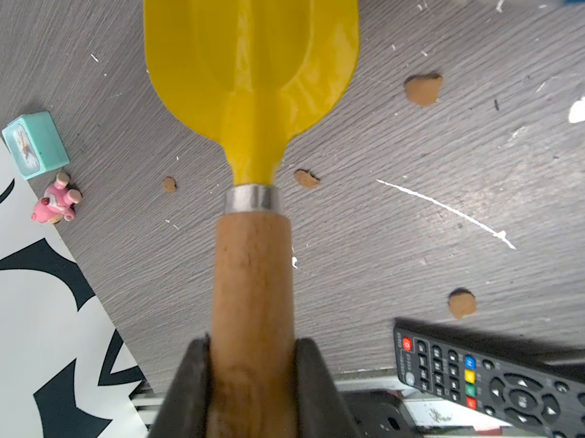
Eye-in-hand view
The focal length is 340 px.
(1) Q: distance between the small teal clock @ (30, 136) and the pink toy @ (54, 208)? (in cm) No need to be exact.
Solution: From the small teal clock @ (30, 136) to the pink toy @ (54, 208) it is 8 cm.
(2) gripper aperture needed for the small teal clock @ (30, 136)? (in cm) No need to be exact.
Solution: The real-world width of the small teal clock @ (30, 136) is close to 5 cm.
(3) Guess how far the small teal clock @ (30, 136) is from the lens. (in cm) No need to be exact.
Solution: The distance between the lens and the small teal clock @ (30, 136) is 35 cm.
